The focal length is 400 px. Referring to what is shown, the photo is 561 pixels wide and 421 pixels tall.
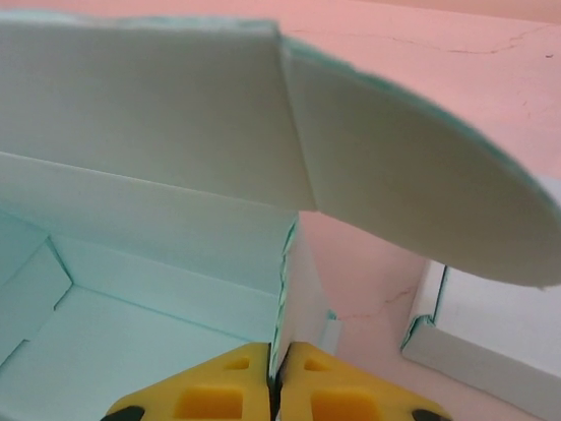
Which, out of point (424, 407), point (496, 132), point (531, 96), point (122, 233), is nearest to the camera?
point (424, 407)

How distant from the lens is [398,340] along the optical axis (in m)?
0.19

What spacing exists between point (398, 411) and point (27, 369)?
19.7 cm

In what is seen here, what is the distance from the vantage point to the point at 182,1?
0.41 m

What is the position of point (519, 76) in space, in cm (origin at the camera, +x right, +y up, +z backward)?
(18.7, 10.4, -31.8)

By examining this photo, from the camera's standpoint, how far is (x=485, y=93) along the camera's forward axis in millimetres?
308

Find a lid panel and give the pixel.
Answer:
(121, 102)

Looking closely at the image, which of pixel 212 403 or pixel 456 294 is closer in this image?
pixel 212 403

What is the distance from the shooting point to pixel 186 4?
40.9 centimetres

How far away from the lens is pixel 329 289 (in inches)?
8.36

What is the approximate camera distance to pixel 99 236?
0.546 feet

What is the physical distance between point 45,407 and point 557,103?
0.38 meters

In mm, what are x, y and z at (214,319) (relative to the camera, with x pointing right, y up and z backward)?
(-32, -53, -190)

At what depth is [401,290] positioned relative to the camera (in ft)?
0.69

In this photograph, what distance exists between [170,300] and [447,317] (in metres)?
0.12

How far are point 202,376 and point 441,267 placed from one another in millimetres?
130

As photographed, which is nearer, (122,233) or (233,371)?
(233,371)

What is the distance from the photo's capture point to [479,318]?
0.517ft
